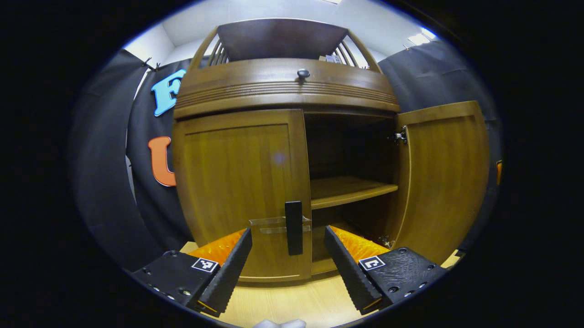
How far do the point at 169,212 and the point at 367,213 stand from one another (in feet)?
3.145

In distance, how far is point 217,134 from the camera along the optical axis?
0.242 metres

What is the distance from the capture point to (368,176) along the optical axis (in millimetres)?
473

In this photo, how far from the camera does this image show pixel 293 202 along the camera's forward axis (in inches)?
10.02

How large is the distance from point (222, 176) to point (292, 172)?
13.2cm

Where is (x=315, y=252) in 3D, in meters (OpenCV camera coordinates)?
(0.095, 0.363, 0.452)

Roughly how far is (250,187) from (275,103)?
185 millimetres

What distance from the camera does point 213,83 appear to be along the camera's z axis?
0.230 meters

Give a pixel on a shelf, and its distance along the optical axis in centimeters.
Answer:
(346, 189), 36.9 centimeters

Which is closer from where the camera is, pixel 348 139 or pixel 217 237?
pixel 217 237

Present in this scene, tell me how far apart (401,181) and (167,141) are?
0.985 metres

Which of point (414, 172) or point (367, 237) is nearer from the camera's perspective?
point (414, 172)

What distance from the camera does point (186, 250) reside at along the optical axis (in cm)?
47.6

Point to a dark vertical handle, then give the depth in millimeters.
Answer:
(294, 228), 253 millimeters

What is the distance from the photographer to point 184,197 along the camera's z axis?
9.42 inches

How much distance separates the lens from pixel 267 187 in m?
0.266

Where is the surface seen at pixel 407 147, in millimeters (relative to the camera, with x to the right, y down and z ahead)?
(297, -55, 279)

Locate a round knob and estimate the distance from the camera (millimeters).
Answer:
(303, 73), 238 millimeters

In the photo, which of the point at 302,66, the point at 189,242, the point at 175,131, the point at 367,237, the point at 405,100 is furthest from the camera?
the point at 405,100

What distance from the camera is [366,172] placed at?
48.6 centimetres

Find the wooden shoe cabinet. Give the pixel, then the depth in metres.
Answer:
(283, 91), 0.251 metres
